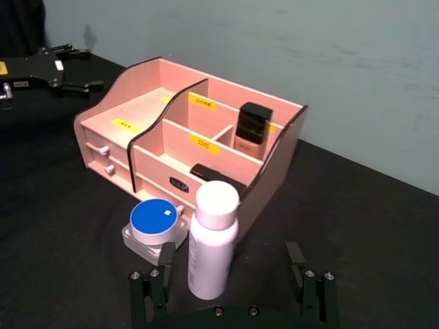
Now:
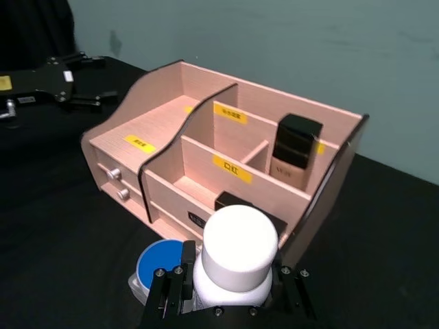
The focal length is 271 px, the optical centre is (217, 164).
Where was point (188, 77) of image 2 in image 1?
[166, 72]
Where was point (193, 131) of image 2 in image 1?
[172, 116]
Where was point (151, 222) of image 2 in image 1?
[136, 192]
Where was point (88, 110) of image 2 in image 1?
[77, 96]
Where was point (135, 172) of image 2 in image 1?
[124, 147]
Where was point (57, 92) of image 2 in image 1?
[50, 78]
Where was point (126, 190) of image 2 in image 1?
[112, 165]
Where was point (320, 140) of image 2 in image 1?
[271, 123]
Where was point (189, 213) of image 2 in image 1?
[171, 178]
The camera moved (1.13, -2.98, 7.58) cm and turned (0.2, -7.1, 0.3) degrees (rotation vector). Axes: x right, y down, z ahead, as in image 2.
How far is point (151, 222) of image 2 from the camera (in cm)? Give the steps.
Match in image 1: (136, 192)
Lens distortion: small
Without the rotation = (136, 192) rotated by (-0.2, 7.1, -0.3) degrees = (172, 192)
Shift in y = 192 - 222 = -30 px
Pixels from centre = 192 - 164 = 28 px
Depth = (focal length · move down - pixels from centre · move ahead) / shift = (271 · (-2.98) - 28 · 7.58) / (-30) = (-807.58 - 212.24) / (-30) = -1019.82 / (-30) = 34.0 cm
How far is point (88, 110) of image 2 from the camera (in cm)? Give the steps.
Match in image 1: (77, 96)
Lens distortion: small
Without the rotation = (77, 96) rotated by (-0.2, 7.1, -0.3) degrees = (117, 101)
Shift in x = 117 - 88 = 29 px
Pixels from centre = 117 - 217 = -100 px
Depth = (focal length · move right - pixels from centre · move ahead) / shift = (271 · 1.13 - (-100) · 7.58) / 29 = (306.23 - (-758)) / 29 = 1064.23 / 29 = 36.7 cm
